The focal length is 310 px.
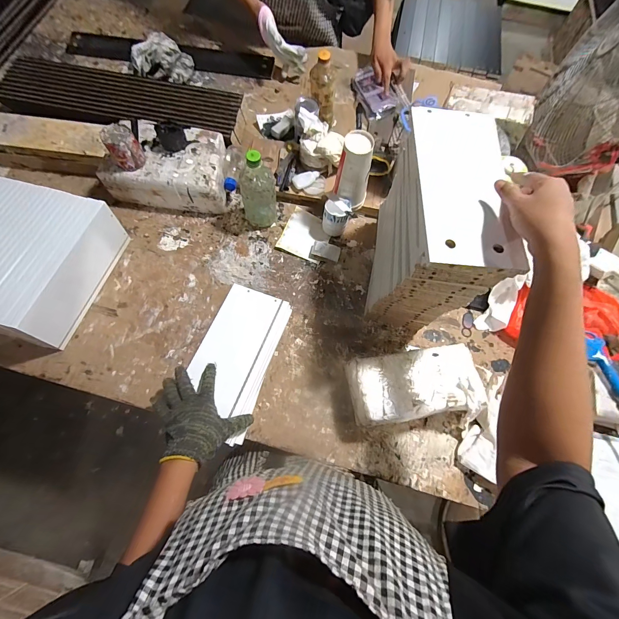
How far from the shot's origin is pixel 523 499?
0.287 m

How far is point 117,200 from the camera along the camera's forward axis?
0.745 m

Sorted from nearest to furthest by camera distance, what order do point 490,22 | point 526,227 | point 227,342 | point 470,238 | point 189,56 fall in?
point 526,227, point 470,238, point 227,342, point 189,56, point 490,22

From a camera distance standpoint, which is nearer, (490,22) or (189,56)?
(189,56)

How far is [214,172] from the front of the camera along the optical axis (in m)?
0.706

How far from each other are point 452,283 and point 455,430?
318 millimetres

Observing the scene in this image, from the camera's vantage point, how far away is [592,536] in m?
0.244

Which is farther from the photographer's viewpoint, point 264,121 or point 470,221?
point 264,121

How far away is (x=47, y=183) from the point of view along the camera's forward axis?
742 mm

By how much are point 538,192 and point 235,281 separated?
567 mm

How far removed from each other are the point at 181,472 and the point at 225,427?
3.75 inches

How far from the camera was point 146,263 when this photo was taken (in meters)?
0.700

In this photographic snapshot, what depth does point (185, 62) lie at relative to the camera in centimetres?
85.0

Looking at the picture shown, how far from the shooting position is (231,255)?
74.0 cm

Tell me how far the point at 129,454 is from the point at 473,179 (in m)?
1.376

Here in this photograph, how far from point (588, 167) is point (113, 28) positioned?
1269 millimetres

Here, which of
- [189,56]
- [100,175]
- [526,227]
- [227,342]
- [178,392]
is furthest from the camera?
[189,56]

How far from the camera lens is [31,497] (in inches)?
41.08

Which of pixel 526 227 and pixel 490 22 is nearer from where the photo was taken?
pixel 526 227

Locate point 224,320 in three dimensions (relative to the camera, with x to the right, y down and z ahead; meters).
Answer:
(-0.171, 0.022, 0.622)

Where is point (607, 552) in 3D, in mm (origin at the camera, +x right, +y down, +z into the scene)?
(225, 183, 232)

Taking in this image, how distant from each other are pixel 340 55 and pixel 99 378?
3.490 feet

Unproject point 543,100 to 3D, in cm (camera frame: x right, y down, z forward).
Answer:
(57.8, -51.7, 76.0)
